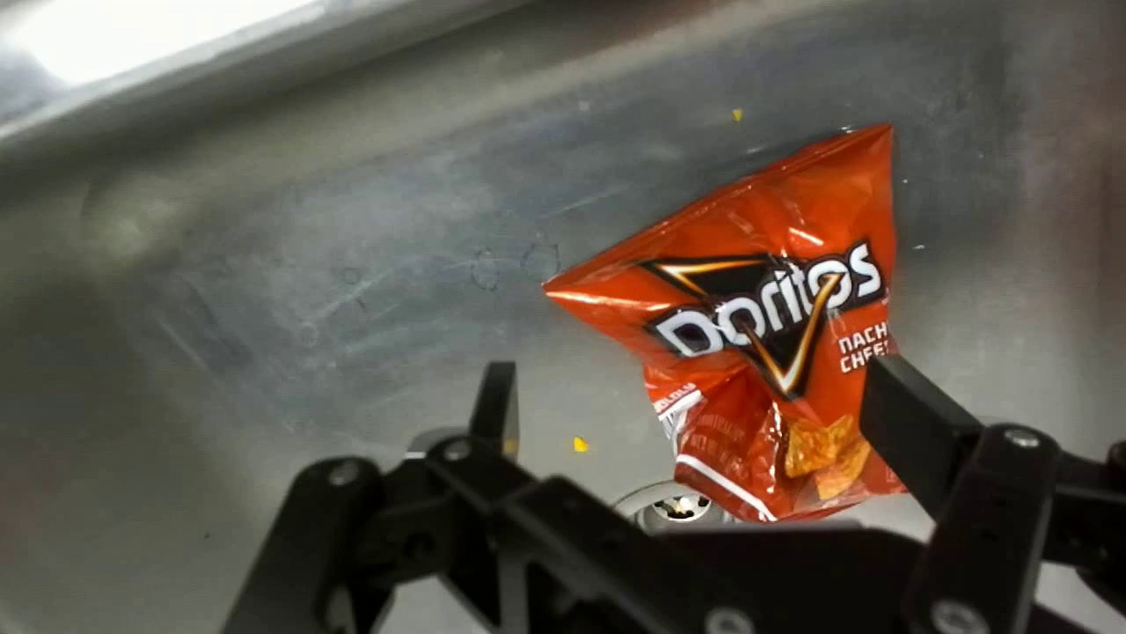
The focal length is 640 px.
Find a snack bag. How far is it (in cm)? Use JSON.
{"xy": [741, 293], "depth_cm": 20.7}
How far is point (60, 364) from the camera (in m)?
0.216
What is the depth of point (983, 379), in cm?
28.1
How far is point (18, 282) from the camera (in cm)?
20.9
